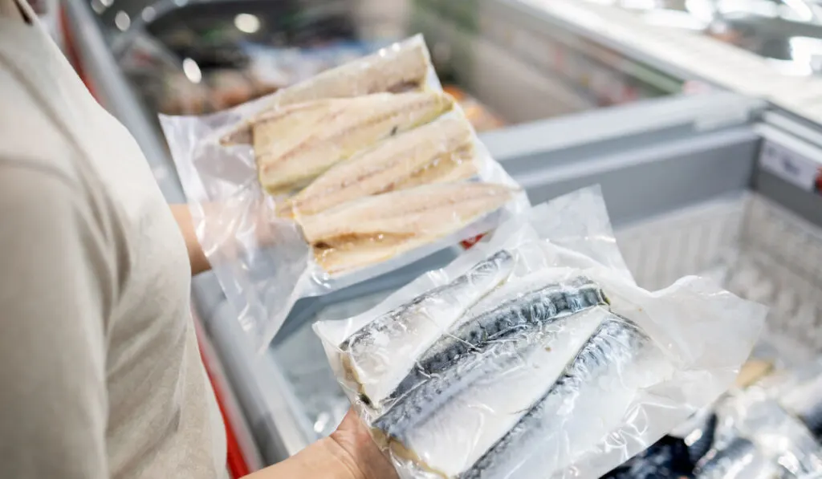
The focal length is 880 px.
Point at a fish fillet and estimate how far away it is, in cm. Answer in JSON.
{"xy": [502, 326], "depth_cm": 67.3}
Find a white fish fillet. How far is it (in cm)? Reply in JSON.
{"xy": [396, 221], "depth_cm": 84.8}
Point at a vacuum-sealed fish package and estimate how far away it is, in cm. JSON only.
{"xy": [335, 181], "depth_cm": 87.0}
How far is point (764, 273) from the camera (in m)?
1.118
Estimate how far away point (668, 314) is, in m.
0.684
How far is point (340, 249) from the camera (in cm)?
83.3
